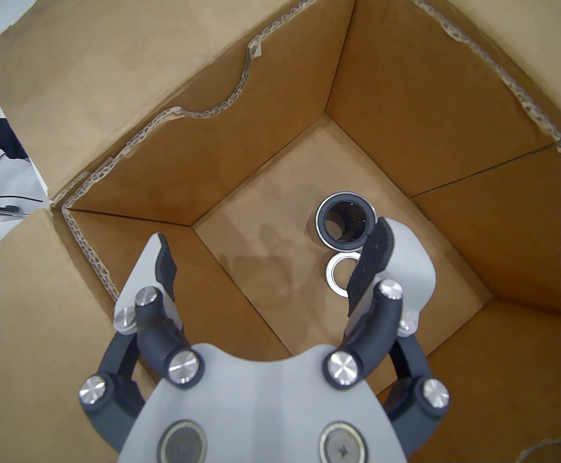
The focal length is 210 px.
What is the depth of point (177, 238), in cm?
20.5
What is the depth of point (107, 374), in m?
0.063
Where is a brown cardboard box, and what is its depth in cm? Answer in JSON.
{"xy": [207, 124], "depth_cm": 13.5}
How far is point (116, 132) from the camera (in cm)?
10.6
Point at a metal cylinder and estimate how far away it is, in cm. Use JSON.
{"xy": [342, 224], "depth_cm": 22.6}
